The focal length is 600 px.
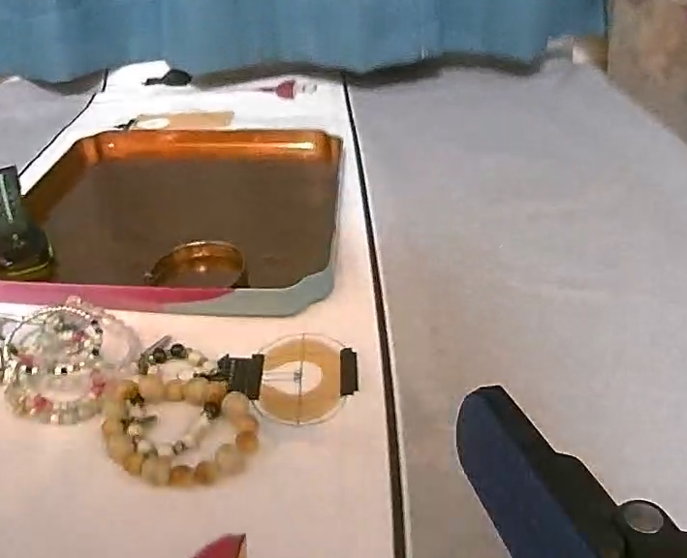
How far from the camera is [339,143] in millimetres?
513

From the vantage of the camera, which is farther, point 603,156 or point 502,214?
point 603,156

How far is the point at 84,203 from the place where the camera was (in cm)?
45.5

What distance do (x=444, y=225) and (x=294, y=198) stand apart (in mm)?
120

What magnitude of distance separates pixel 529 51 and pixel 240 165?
41.3 cm

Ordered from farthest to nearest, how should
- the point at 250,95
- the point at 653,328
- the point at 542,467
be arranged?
1. the point at 250,95
2. the point at 653,328
3. the point at 542,467

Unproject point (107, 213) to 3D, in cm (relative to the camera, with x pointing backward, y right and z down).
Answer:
(-44.0, -18.5, -5.0)

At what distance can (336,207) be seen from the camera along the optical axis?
41.5 centimetres

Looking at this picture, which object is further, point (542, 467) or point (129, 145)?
point (129, 145)

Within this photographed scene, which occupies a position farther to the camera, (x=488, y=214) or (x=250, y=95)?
(x=250, y=95)

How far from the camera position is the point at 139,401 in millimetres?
276

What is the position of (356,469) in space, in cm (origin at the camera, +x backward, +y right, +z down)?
(-25.2, 0.8, 8.2)

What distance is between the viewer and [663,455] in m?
0.25

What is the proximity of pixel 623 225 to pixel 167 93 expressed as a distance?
1.808ft

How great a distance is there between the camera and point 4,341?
12.08 inches

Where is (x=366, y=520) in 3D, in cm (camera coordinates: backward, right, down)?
(-22.9, 1.3, 9.8)

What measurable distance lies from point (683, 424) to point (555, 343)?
88 mm

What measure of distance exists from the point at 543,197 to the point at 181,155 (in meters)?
0.33

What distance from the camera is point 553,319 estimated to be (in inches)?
13.08

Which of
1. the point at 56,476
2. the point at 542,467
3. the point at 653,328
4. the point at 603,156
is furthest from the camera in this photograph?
the point at 603,156

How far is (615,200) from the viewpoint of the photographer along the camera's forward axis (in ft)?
1.44

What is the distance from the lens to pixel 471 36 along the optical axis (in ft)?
2.27

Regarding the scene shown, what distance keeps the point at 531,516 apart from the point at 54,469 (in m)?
0.23
